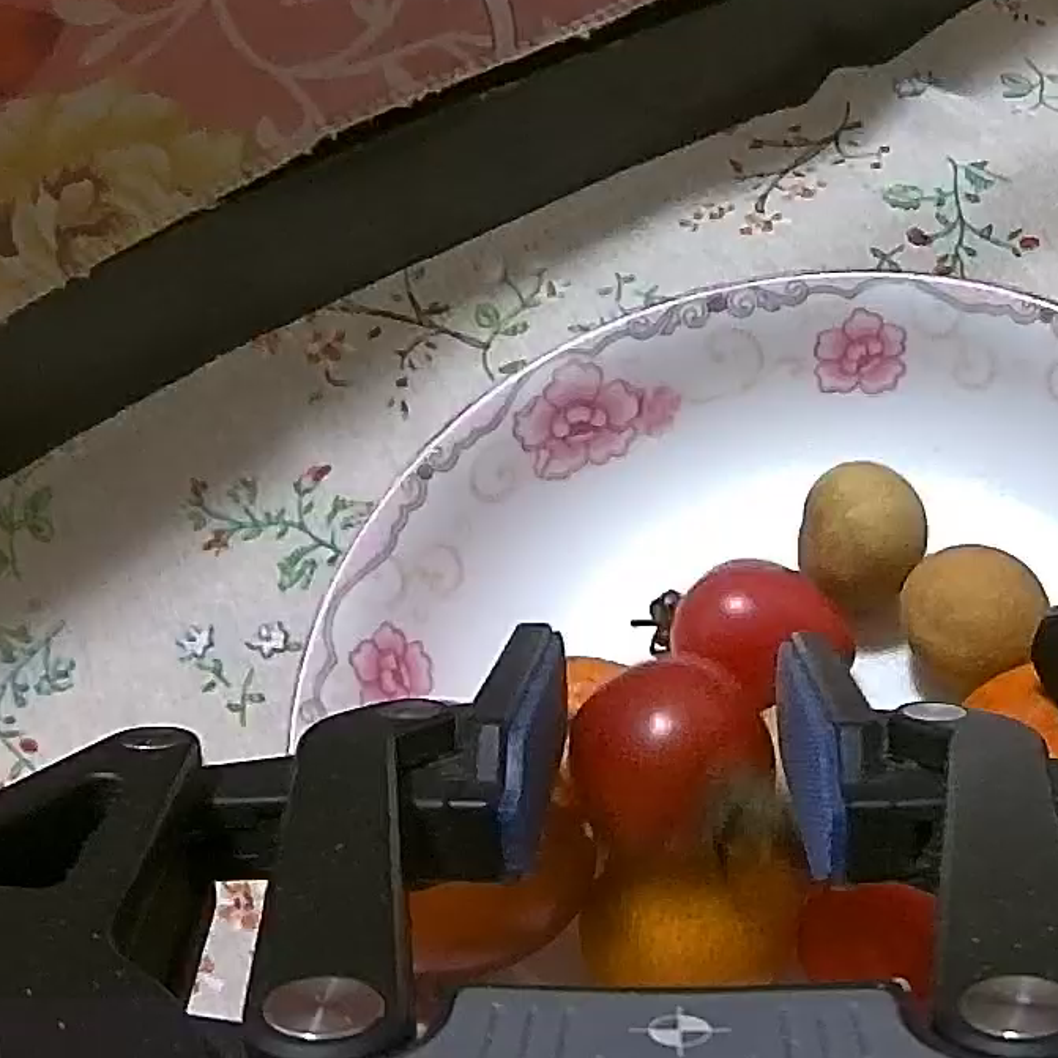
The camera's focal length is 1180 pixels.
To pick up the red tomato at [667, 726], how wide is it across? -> 1.0 inches
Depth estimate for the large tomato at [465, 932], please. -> 5.9 inches
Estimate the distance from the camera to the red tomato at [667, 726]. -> 5.4 inches
